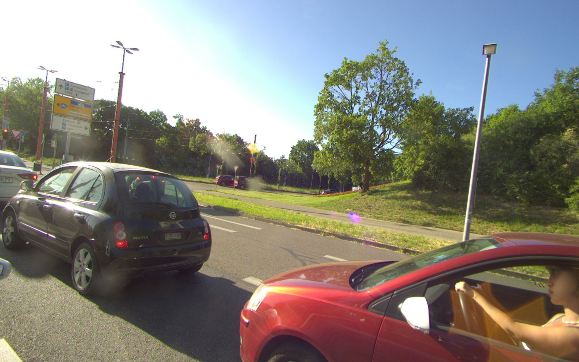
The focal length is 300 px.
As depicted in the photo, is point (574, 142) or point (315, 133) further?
point (315, 133)

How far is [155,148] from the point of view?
68.3 metres

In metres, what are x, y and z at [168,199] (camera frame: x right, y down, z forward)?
(-1.61, 0.14, 3.94)

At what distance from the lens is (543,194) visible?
1637cm

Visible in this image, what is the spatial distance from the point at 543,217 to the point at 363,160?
38.6 feet

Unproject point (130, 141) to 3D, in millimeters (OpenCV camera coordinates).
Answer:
(-33436, -9463, 62193)

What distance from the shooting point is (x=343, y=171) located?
41.6 m

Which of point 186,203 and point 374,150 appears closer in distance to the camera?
point 186,203

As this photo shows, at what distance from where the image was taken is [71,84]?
19.9m

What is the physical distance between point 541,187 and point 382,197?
9.05m

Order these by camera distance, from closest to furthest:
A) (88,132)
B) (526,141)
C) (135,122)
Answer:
(526,141)
(88,132)
(135,122)

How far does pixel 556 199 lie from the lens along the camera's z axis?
52.4 feet

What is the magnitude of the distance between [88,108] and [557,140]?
2987 centimetres

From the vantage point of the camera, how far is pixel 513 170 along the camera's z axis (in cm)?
1770

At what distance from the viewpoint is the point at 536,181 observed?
16853 millimetres

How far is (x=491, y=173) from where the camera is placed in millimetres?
18623

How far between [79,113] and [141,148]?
4827cm

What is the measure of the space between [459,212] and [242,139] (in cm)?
6594

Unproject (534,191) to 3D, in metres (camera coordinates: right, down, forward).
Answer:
(13.74, 0.13, 16.76)

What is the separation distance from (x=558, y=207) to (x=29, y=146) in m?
95.3

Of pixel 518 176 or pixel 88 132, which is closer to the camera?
pixel 518 176

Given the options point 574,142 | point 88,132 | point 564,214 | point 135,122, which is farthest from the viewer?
point 135,122

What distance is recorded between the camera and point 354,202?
22732 mm
